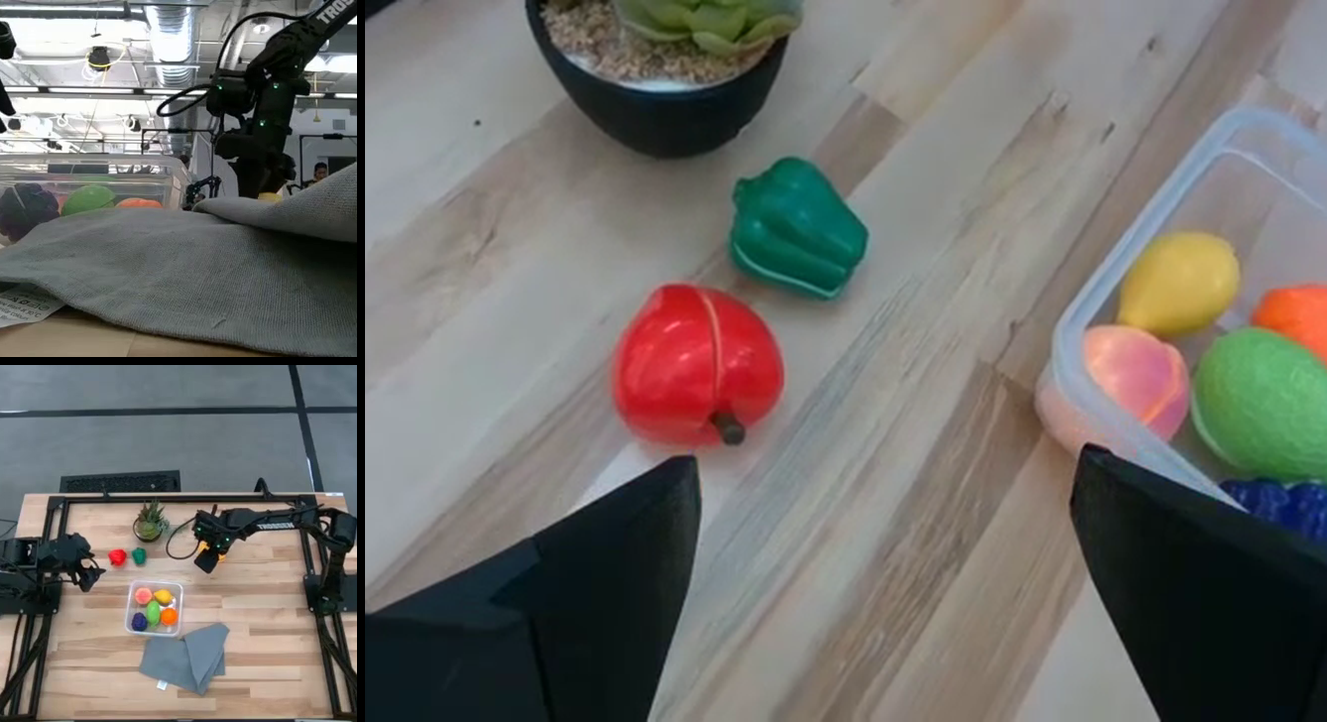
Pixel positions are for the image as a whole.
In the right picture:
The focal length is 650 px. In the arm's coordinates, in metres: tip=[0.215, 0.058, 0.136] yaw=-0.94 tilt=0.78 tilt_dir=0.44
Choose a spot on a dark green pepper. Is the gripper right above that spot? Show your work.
Dark green pepper: at (798, 226)
Spot straight below the gripper: (779, 573)
Error right in the picture ~ -0.001 m
Error up in the picture ~ 0.123 m
Picture right, in the arm's axes = (cos(yaw), sin(yaw)) = (cos(-0.94), sin(-0.94)) = (0.590, -0.808)
Picture up, in the arm's axes = (-sin(yaw), cos(yaw)) = (0.808, 0.590)
Move = error right * picture right + error up * picture up = -0.001 * (0.590, -0.808) + 0.123 * (0.808, 0.590) = (0.099, 0.073) m
New position = tip + move = (0.215, 0.058) + (0.099, 0.073) = (0.314, 0.131) m
Length of the move = sqrt(0.099**2 + 0.073**2) = 0.123 m
Lined up (within 0.02 m)? 0.123 >= 0.02, so no
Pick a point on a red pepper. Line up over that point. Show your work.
Red pepper: at (698, 366)
Spot straight below the gripper: (779, 573)
Error right in the picture ~ -0.034 m
Error up in the picture ~ 0.060 m
Picture right, in the arm's axes = (cos(yaw), sin(yaw)) = (cos(-0.94), sin(-0.94)) = (0.590, -0.808)
Picture up, in the arm's axes = (-sin(yaw), cos(yaw)) = (0.808, 0.590)
Move = error right * picture right + error up * picture up = -0.034 * (0.590, -0.808) + 0.060 * (0.808, 0.590) = (0.028, 0.063) m
New position = tip + move = (0.215, 0.058) + (0.028, 0.063) = (0.243, 0.121) m
Length of the move = sqrt(0.028**2 + 0.063**2) = 0.069 m
Already lined up (within 0.02 m)? 0.069 >= 0.02, so no
